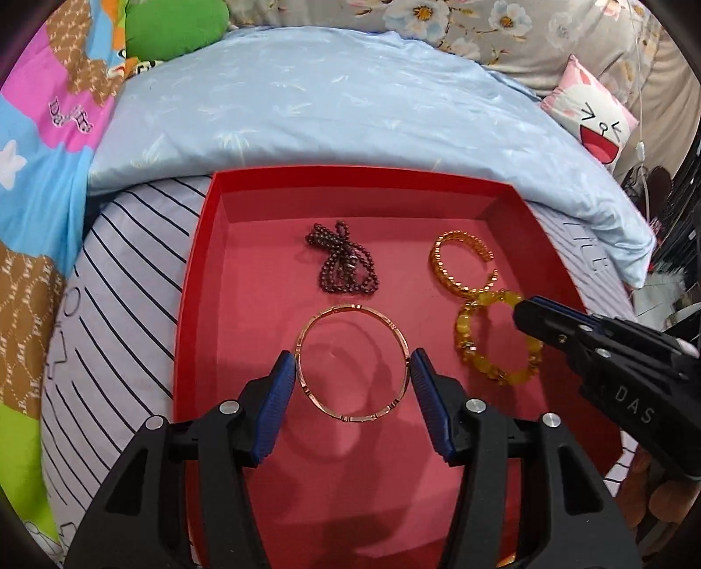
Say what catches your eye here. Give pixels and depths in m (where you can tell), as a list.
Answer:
- red box [359, 180]: 0.174 m
- rose-gold bangle [351, 364]
- yellow bead bracelet [497, 336]

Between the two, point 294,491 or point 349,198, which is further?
point 349,198

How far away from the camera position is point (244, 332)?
0.145 meters

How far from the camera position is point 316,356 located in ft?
0.477

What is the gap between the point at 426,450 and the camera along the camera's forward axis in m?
0.125

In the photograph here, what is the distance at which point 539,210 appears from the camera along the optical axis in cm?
26.7

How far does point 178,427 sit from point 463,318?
16.6 cm

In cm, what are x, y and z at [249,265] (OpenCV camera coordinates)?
(-6.6, -1.2, 16.8)

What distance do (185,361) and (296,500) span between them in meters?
0.088

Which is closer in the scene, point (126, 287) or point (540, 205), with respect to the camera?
point (126, 287)

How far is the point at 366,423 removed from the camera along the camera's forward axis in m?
0.130

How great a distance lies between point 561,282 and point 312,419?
19.1cm

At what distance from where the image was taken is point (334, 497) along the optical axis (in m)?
0.106

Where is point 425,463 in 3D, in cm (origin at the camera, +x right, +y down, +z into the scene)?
(4.1, 9.8, 12.0)

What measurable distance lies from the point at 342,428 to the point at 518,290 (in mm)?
173

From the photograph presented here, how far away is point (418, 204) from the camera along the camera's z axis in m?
0.201

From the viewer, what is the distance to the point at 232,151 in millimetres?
185
